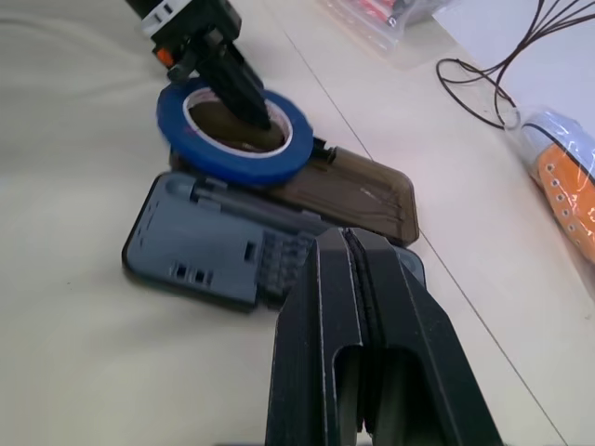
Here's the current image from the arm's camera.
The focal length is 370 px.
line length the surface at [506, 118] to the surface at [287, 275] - 410 mm
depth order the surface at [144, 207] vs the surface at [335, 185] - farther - The surface at [335, 185]
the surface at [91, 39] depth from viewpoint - 313 mm
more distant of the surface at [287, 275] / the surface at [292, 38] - The surface at [292, 38]
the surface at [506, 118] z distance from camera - 475 mm
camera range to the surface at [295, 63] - 426 mm
